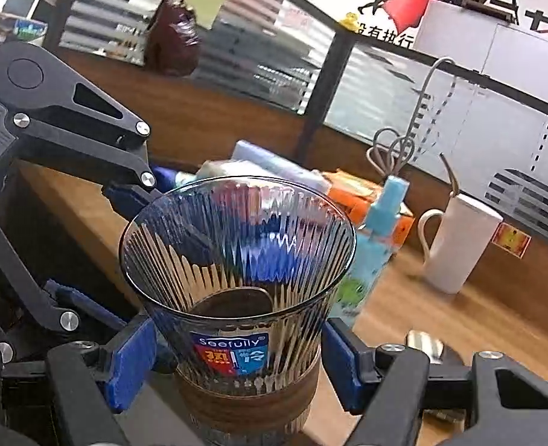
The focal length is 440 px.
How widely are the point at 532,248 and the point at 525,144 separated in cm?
19.4

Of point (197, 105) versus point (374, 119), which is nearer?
point (197, 105)

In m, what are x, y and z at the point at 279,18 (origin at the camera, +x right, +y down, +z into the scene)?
(0.015, -0.372, 0.779)

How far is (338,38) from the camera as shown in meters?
0.904

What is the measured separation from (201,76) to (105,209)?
0.336 metres

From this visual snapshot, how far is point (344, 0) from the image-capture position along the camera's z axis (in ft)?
10.551

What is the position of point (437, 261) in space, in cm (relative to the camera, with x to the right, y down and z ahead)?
(26.0, 6.1, 69.5)

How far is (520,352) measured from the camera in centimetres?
55.2

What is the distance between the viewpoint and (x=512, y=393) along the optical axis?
7.8cm

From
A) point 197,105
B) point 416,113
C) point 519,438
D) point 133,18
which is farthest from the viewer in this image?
point 416,113

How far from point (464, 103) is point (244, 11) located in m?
0.456

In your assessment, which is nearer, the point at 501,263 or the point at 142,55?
the point at 142,55

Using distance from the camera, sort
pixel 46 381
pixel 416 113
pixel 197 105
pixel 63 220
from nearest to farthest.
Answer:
pixel 46 381 → pixel 63 220 → pixel 197 105 → pixel 416 113

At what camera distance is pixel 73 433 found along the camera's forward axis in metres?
0.060

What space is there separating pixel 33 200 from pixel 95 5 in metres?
0.273

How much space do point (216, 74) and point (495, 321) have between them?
1.978ft

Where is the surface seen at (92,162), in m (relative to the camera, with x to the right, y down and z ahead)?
(-0.078, -0.026, 0.185)

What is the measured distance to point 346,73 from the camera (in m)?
0.944

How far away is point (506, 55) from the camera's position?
2330 mm

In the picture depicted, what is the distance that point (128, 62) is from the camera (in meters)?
0.604

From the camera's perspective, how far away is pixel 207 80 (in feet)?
2.417

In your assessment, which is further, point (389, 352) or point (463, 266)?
point (463, 266)

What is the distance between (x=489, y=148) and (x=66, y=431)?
0.885 meters
